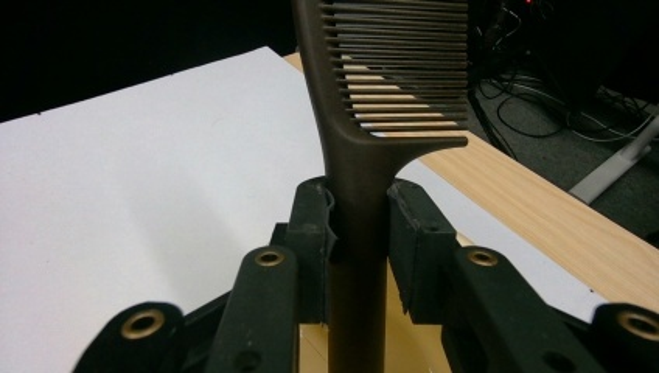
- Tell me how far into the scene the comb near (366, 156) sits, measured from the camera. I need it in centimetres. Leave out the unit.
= 9.5
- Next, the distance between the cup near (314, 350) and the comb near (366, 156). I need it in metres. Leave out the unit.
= 0.138
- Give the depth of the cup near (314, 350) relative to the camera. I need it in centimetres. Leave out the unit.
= 18.8
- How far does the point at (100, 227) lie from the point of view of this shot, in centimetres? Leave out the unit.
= 23.3
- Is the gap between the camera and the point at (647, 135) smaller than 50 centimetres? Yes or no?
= no
